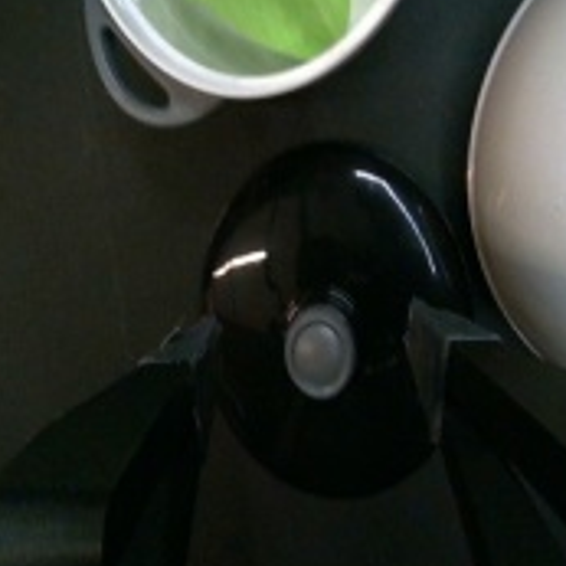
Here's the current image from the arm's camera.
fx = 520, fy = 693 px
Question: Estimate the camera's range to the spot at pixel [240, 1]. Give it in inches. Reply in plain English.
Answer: The spot at pixel [240, 1] sits about 7.0 in away.

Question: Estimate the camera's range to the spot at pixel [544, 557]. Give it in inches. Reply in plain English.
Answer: The spot at pixel [544, 557] sits about 4.1 in away.

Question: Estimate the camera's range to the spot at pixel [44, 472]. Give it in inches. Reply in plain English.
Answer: The spot at pixel [44, 472] sits about 3.0 in away.

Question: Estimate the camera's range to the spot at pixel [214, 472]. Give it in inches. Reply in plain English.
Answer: The spot at pixel [214, 472] sits about 10.1 in away.

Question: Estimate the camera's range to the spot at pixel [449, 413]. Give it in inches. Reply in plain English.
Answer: The spot at pixel [449, 413] sits about 4.9 in away.

